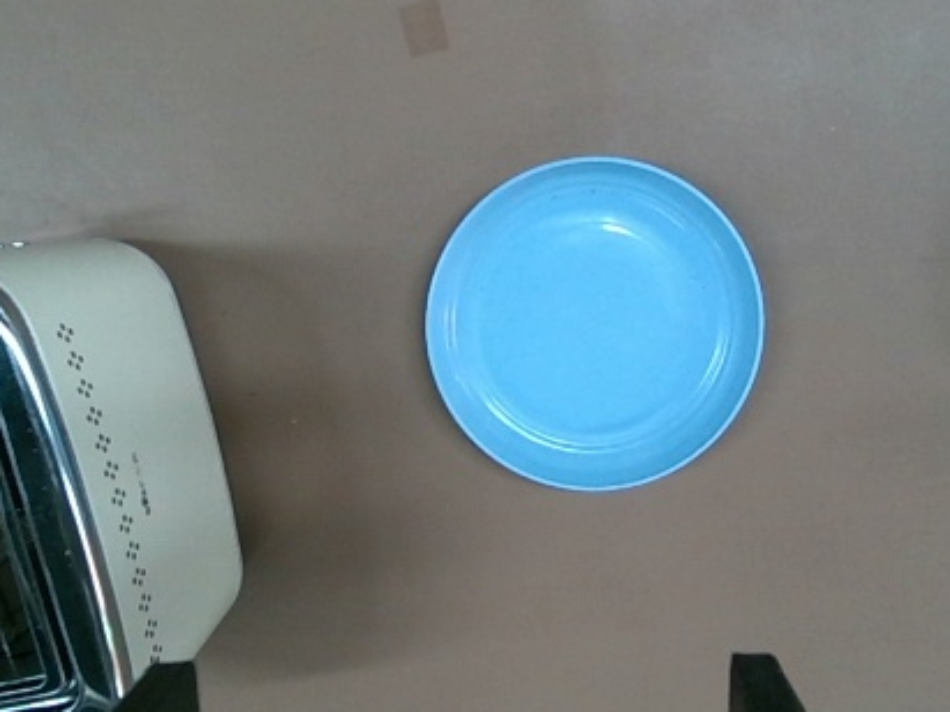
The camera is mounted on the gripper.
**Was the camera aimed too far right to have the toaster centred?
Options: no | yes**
yes

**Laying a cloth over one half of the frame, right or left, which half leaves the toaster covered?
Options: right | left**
left

